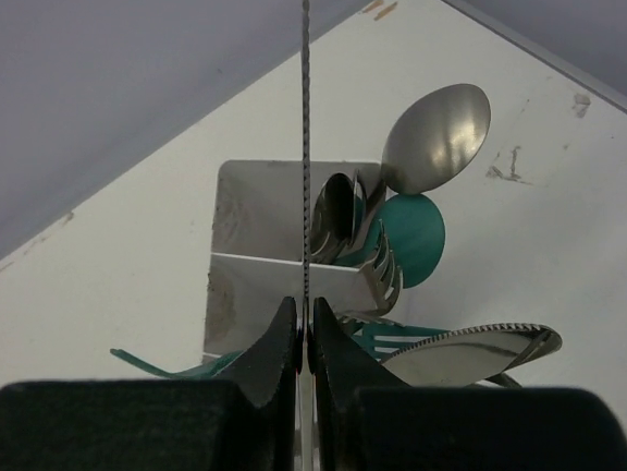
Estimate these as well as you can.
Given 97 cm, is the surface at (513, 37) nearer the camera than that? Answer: yes
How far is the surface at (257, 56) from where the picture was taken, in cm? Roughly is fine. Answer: 49 cm
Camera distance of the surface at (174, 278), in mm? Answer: 375 mm
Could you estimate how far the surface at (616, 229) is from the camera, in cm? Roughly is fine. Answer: 29 cm
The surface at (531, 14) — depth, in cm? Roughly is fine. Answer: 41 cm
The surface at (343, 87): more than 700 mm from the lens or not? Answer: no
